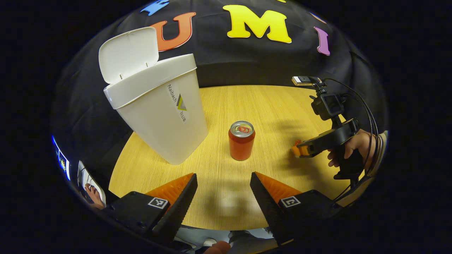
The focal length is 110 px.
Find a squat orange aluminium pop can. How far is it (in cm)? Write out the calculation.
Position in the image: (242, 132)
Opposite edges: (229, 140), (253, 140)
Span in the image = 253 - 229 = 24 px
Actual span ~ 5.2 cm
Distance from the camera = focal length * actual span / span in the image = 110 * 5.2 / 24 = 23.8 cm
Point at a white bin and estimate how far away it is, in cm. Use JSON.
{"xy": [153, 95], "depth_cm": 15.4}
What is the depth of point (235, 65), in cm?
48.7
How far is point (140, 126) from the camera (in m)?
0.16
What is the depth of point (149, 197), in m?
0.06
